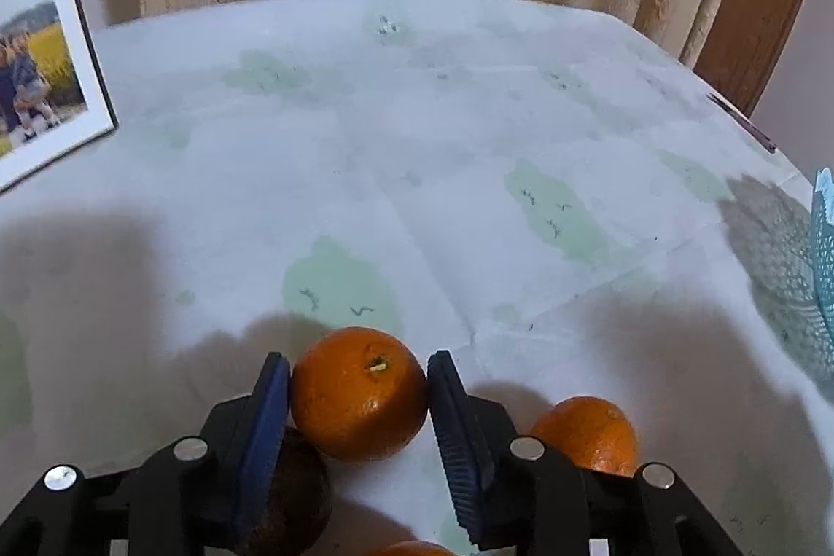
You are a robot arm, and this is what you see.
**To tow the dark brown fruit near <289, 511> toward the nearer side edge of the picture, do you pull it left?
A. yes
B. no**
A.

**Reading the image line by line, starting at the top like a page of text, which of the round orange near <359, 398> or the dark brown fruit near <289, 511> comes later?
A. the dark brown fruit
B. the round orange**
A.

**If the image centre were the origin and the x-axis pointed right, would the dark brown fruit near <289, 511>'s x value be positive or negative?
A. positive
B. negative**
B.

